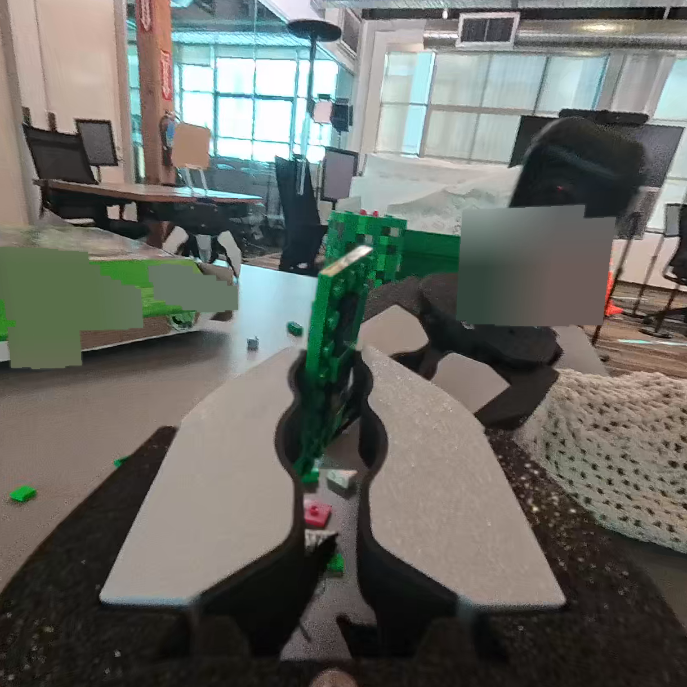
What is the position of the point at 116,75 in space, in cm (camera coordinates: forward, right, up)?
(468.5, -224.8, 259.9)

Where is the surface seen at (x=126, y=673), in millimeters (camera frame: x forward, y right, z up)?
(51, -26, -40)

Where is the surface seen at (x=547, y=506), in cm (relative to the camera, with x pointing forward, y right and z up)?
(7.6, 3.5, -2.8)

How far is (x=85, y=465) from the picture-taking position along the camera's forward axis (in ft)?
0.833

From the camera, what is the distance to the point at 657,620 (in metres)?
0.059

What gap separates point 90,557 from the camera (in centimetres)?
6.4

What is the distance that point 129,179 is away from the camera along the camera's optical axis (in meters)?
5.048

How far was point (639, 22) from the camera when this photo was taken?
5.330m

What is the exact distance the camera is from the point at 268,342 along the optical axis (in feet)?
1.649

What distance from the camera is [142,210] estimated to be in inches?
100.04

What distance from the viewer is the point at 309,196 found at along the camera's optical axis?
2.523 m

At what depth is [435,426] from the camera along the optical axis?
9.5 centimetres
